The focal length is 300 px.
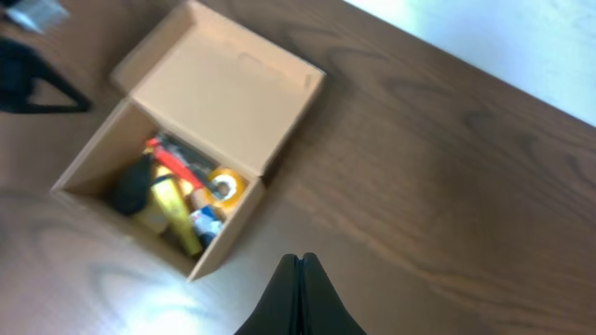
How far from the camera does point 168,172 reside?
16.92 inches

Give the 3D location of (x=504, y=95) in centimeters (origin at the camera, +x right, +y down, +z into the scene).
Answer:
(33.9, -11.4, 48.5)

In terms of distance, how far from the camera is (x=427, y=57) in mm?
501

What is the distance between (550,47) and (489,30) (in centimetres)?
8.1

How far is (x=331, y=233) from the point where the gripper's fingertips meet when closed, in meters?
0.345

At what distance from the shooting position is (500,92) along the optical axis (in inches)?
19.16

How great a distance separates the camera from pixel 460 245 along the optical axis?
1.406 ft

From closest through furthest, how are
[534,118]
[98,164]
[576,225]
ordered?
1. [98,164]
2. [576,225]
3. [534,118]

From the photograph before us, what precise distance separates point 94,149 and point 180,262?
0.556 ft

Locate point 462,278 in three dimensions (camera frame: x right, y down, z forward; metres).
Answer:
(0.233, 0.157, 0.418)

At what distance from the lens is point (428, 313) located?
1.334 feet

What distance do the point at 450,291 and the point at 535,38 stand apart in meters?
0.368

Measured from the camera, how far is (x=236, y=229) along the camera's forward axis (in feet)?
1.284

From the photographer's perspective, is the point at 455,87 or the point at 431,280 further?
the point at 455,87

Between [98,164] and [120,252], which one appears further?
[120,252]

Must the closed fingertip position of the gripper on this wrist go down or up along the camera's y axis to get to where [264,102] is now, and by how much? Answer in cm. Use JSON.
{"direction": "up", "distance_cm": 11.2}

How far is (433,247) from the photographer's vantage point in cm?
42.7

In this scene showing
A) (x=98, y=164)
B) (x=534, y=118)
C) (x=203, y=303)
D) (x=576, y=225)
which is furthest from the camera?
(x=534, y=118)

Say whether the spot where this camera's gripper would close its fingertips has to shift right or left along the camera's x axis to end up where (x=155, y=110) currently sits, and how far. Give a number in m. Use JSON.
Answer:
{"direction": "left", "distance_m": 0.168}

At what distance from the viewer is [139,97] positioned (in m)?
0.365

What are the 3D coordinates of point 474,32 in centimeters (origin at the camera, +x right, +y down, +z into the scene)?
(26.9, -20.1, 44.9)

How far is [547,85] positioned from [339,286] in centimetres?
44.0

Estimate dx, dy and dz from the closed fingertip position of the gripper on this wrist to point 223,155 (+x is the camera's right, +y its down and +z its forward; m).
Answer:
(-0.083, -0.047, 0.258)

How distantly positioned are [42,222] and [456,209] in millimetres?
600

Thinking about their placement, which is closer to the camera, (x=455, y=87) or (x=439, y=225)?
(x=439, y=225)

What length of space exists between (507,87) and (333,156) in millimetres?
311

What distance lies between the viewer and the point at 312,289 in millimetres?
70
